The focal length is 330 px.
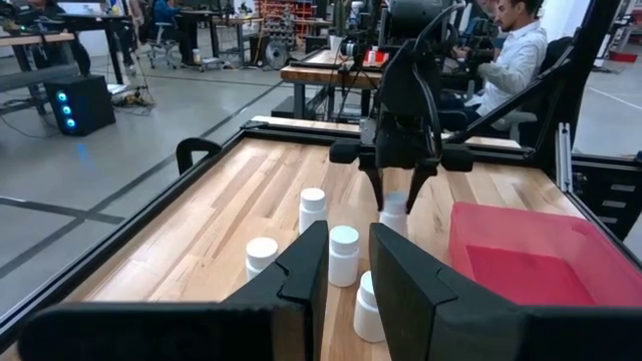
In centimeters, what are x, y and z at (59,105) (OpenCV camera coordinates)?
(-227.4, -66.7, 277.0)

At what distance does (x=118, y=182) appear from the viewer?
2.251 meters

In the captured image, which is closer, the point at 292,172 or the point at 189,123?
the point at 292,172

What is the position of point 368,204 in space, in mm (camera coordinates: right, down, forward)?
(82, 38, 592)

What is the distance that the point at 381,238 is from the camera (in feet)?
0.313

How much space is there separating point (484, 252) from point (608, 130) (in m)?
3.493

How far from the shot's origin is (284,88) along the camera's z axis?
467.0cm

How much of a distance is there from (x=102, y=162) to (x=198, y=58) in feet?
10.353

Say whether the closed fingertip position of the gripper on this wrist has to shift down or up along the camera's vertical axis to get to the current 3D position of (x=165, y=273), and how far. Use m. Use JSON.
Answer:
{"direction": "down", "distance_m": 0.099}

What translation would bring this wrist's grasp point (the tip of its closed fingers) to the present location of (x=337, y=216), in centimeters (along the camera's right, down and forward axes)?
(1.4, 3.7, 44.2)

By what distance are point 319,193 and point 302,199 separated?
0.027 m

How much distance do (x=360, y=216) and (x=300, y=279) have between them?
492 millimetres

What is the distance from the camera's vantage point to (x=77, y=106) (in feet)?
9.180

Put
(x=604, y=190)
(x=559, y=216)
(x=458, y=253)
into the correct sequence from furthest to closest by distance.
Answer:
(x=604, y=190) → (x=559, y=216) → (x=458, y=253)

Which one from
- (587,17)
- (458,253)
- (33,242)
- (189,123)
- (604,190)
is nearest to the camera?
(458,253)

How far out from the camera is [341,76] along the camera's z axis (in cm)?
167.5

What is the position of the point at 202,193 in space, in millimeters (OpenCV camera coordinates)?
(-225, 18, 601)

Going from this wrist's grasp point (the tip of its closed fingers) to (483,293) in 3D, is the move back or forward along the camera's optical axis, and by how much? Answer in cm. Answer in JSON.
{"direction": "back", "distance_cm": 4.7}

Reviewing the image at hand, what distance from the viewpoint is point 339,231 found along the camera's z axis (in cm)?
39.9

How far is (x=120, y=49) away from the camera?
12.487 feet

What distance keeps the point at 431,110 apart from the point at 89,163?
2869 mm

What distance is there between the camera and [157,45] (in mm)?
4794

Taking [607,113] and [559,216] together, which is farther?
[607,113]

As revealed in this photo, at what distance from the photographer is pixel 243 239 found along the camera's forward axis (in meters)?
0.489

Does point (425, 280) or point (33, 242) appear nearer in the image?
point (425, 280)

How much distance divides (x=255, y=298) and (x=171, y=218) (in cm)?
52.5

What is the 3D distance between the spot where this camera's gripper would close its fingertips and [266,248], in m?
0.273
